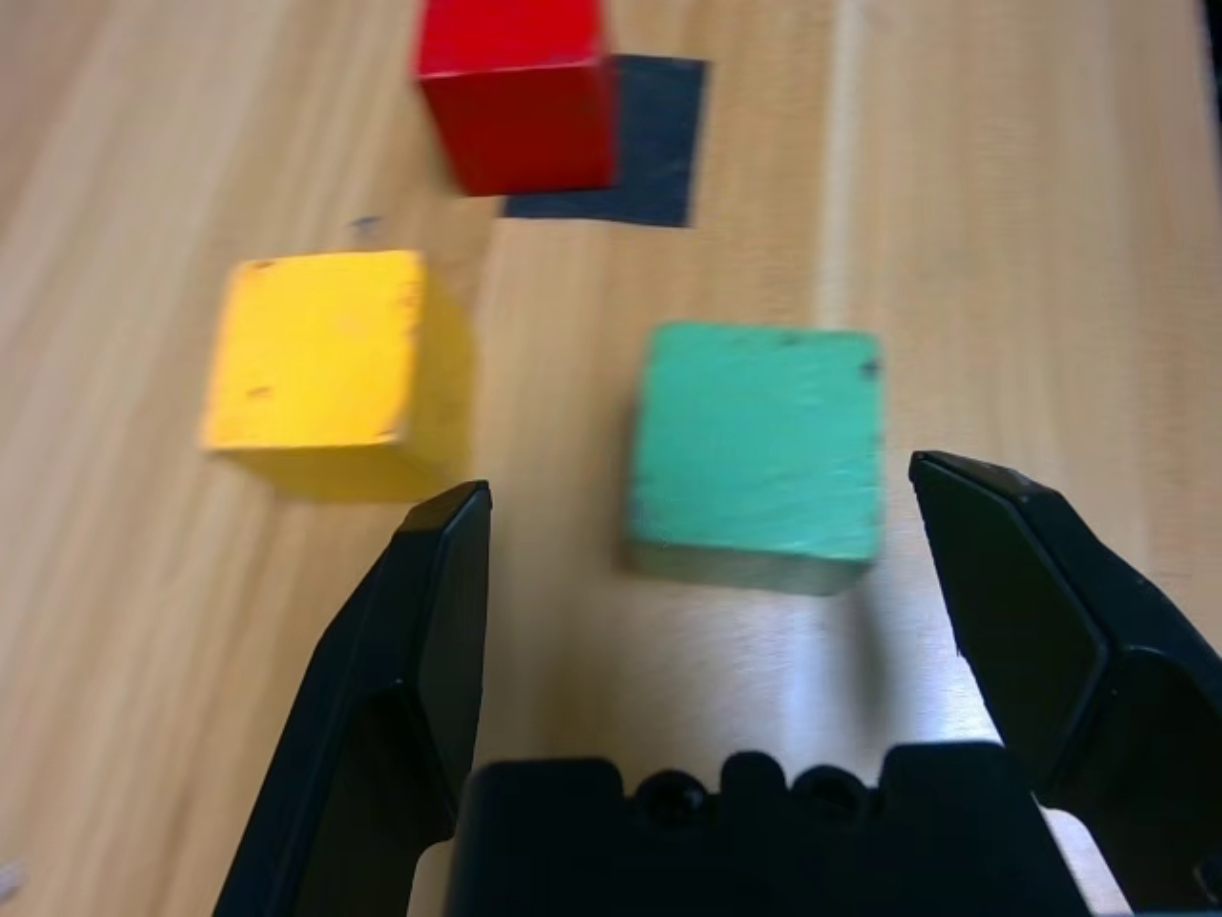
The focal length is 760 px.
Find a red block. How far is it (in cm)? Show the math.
Location: (516, 75)
Endpoints: (424, 97), (613, 97)
Size in pixels = 613 - 424 = 189 px
Actual size ≈ 4.1 cm
Distance from the camera = focal length · actual size / size in pixels = 760 · 4.1 / 189 = 16.5 cm
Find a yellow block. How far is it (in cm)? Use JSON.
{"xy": [340, 386], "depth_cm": 13.5}
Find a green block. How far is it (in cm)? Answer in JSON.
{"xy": [757, 459], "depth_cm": 12.5}
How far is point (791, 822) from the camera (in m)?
0.058
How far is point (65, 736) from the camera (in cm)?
15.6
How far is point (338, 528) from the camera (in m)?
0.167
